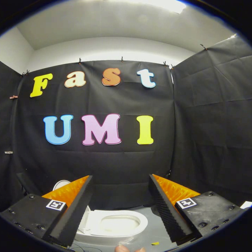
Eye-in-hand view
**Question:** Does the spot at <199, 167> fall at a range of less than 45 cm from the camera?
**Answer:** no

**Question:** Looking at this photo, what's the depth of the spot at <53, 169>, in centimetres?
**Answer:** The camera is 92.1 cm from the spot at <53, 169>.

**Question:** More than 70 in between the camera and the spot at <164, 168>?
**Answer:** no

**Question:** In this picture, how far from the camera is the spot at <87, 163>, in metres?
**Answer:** The depth is 0.991 m.

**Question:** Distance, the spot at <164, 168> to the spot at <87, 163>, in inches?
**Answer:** The distance is about 32.6 in.

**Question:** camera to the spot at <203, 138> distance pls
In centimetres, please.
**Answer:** Looks like 80.9 cm.

